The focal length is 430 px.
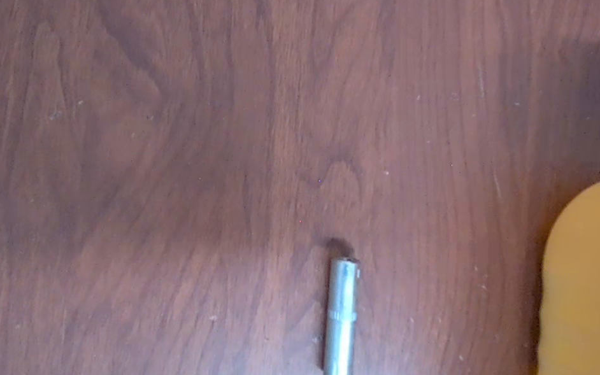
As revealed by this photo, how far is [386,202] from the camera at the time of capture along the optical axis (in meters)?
0.185

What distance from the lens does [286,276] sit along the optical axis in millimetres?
178

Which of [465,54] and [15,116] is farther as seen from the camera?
[465,54]

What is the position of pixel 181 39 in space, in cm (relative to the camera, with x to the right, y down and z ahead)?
(-4.8, -5.6, 16.8)

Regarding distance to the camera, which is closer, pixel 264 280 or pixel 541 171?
pixel 264 280

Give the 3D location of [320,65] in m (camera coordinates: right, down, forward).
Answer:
(0.008, -0.049, 0.179)

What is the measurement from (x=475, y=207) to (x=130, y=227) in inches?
5.78

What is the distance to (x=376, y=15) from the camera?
0.183m

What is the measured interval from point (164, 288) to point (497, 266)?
14.4 centimetres

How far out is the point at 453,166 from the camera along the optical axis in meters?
0.191

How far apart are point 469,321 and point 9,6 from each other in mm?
223

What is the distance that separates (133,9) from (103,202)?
0.072 m

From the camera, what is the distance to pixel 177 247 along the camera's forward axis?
0.170 metres

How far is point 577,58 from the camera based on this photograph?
202 mm

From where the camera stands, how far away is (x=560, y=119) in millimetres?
201

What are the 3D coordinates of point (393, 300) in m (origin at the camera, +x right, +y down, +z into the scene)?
(0.039, 0.045, 0.187)

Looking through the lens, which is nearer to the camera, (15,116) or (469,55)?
(15,116)

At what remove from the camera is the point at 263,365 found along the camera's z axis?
0.178 metres

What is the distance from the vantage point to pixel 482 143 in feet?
0.635

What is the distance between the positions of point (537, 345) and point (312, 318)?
10.5 cm

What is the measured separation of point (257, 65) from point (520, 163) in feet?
0.410
